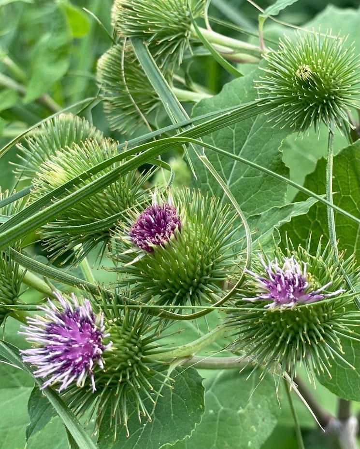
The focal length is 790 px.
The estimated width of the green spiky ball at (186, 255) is 3.2 cm.
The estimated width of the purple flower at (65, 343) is 2.1 cm.
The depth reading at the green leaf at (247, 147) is 23.1 cm.
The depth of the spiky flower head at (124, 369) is 19.0 cm.
